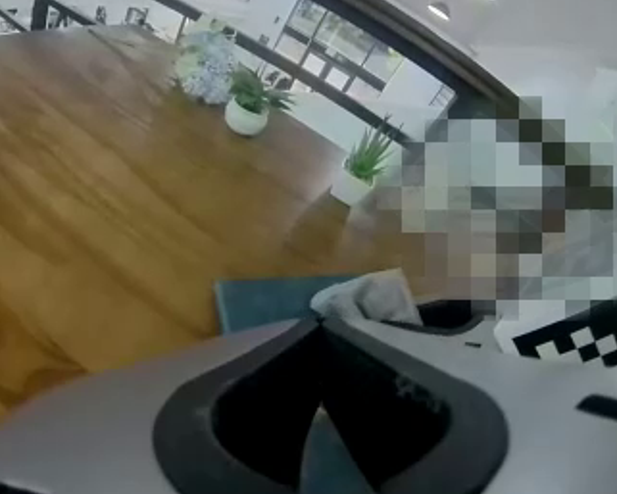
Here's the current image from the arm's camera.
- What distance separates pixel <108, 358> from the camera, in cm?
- 16.0 centimetres
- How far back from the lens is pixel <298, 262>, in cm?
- 29.3 centimetres
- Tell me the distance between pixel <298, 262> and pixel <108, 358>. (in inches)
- 7.2 inches
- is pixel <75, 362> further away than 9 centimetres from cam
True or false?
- true
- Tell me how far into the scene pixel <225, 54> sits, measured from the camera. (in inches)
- 14.8 inches
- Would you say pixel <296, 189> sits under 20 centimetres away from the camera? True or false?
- false
